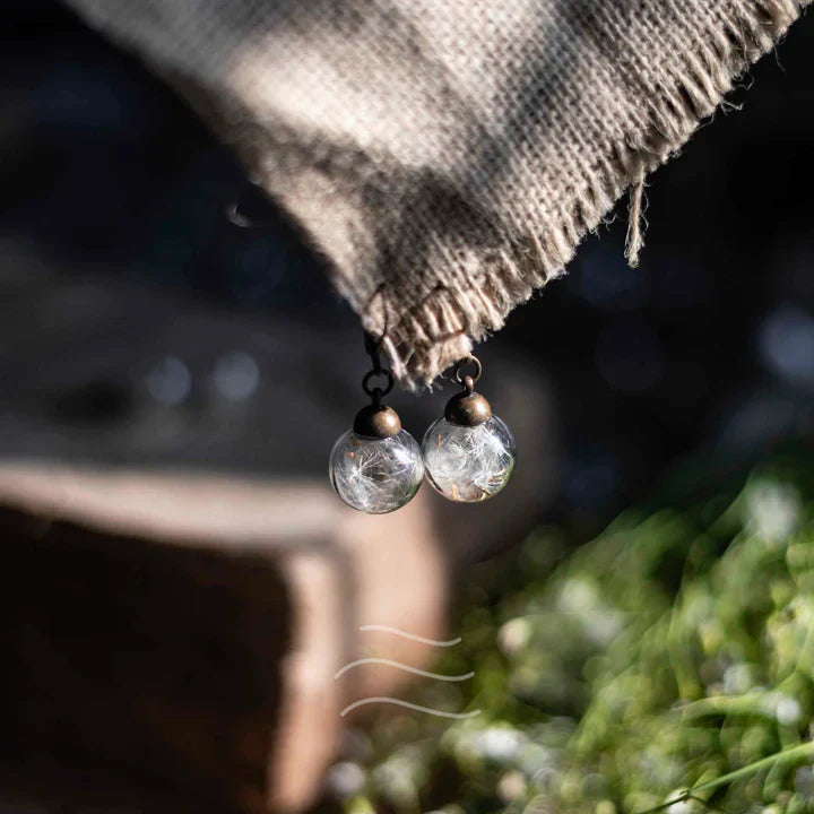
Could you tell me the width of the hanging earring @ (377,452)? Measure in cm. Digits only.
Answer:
1.5
